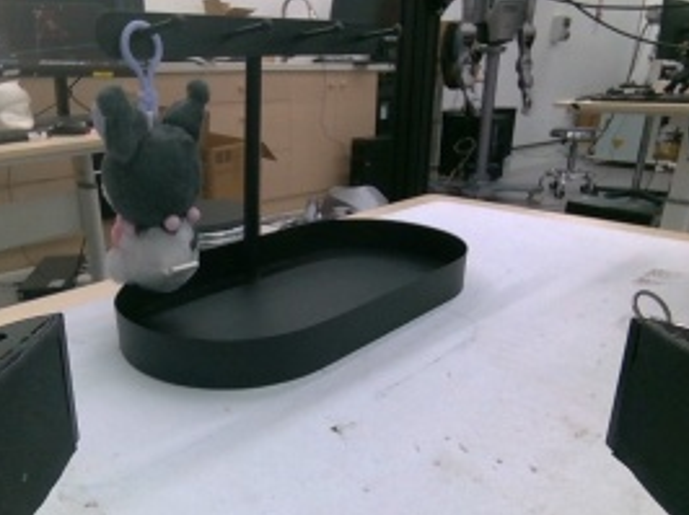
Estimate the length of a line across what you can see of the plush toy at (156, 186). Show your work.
Real size ≈ 5.8 cm
Edge pixels: (102, 186), (200, 186)
Size in pixels = 200 - 102 = 98 px
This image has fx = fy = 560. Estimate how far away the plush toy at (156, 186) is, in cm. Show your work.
Depth = focal length × real size / size in pixels = 560 × 5.8 / 98 = 33.1 cm
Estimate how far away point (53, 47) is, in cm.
172.5
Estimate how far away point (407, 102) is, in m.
1.824
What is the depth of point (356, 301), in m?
0.420
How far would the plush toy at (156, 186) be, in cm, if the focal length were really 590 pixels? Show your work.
Depth = focal length × real size / size in pixels = 590 × 5.8 / 98 = 34.9 cm
